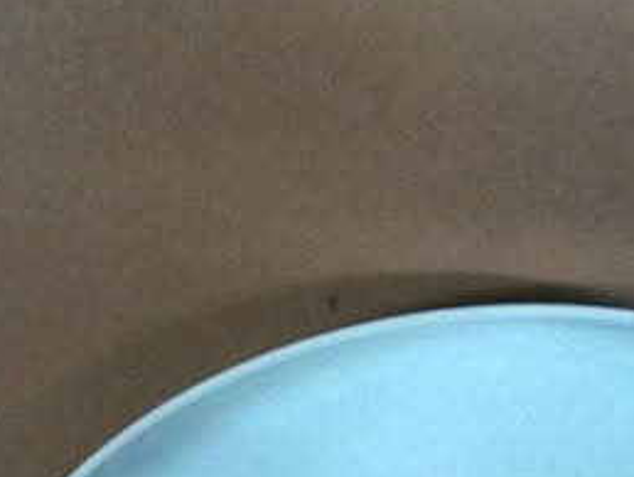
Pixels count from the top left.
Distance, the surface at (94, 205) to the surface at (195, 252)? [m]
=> About 0.017 m, straight-line.
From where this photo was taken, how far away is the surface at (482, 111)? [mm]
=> 141 mm, roughly.
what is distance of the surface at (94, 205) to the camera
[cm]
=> About 14.6 cm.
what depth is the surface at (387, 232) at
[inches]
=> 5.7 in.
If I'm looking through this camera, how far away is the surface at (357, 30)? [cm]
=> The depth is 13.8 cm.
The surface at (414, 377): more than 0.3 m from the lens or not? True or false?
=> false
